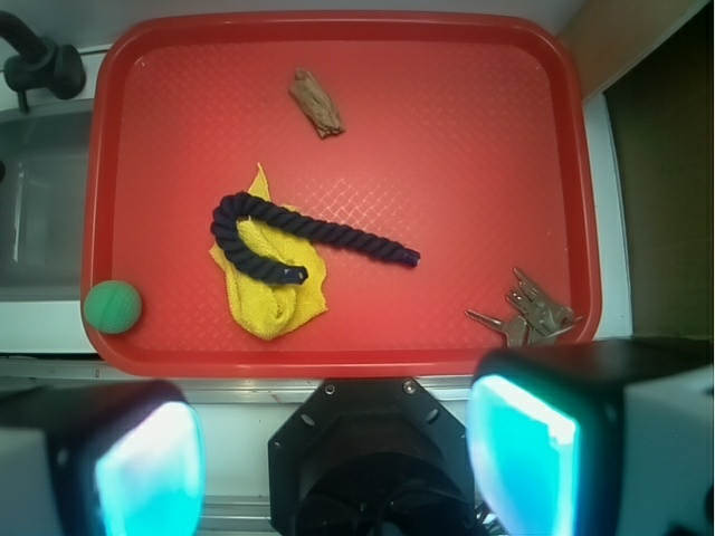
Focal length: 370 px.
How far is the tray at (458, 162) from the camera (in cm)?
31.0
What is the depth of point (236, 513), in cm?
29.2
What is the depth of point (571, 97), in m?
0.309
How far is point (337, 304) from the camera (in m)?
0.303
